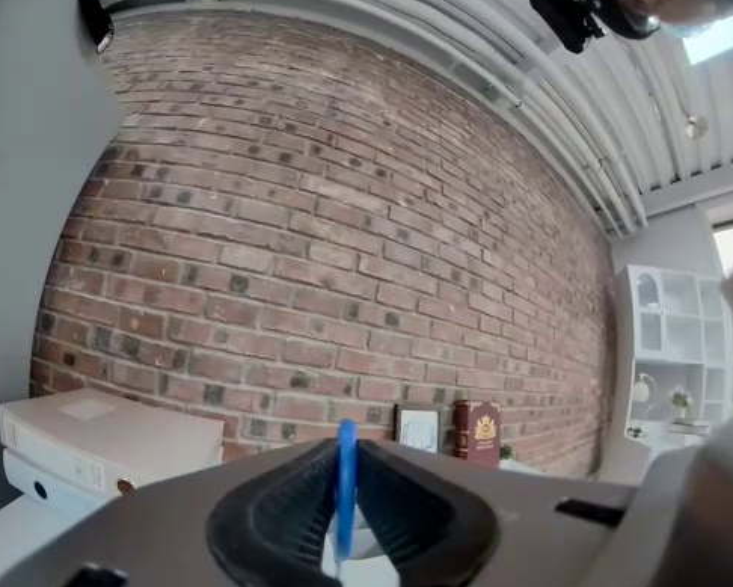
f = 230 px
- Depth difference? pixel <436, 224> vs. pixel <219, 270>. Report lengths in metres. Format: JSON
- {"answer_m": 0.271}
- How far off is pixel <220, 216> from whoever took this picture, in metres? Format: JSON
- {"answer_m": 0.459}
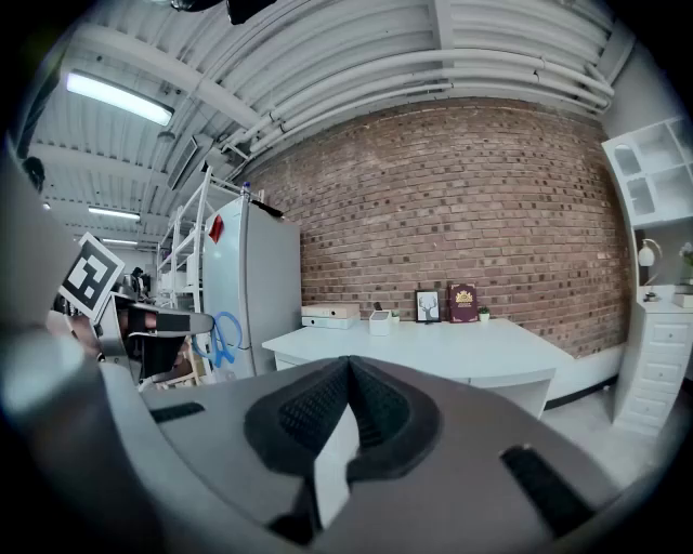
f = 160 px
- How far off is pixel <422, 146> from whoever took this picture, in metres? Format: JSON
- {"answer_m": 0.990}
